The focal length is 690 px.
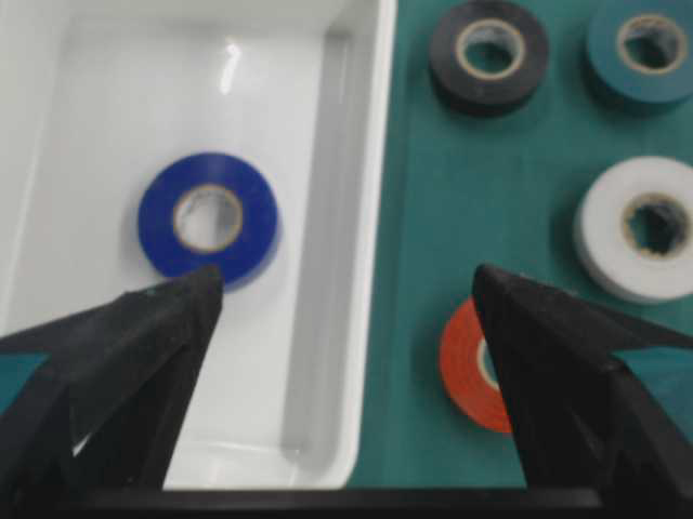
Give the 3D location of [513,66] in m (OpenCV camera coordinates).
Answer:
(0.098, -0.104, 0.382)

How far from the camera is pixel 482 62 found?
39.8cm

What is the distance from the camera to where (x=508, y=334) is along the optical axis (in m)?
0.138

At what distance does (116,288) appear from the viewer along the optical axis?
0.379 metres

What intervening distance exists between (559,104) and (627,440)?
0.337 m

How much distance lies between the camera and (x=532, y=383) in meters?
0.136

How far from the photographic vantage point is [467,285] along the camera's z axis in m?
0.371

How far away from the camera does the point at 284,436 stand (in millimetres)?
355

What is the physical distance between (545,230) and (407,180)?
0.080 m

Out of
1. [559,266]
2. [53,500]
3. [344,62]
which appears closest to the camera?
[53,500]

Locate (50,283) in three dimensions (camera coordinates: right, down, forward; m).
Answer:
(-0.159, 0.017, 0.381)

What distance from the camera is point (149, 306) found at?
12.9 centimetres

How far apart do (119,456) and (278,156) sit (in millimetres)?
283

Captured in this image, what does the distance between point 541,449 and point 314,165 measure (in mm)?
283

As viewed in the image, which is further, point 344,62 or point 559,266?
point 344,62

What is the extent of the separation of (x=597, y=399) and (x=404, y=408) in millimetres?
266

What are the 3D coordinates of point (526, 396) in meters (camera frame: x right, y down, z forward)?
(0.037, 0.028, 0.135)

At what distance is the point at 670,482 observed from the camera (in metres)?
0.086

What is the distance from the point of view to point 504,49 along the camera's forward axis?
0.397 m

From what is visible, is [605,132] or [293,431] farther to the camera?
[605,132]

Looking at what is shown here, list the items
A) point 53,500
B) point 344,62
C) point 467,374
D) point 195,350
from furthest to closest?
point 344,62
point 467,374
point 195,350
point 53,500

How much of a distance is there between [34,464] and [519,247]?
0.320 meters

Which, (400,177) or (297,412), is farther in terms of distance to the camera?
(400,177)
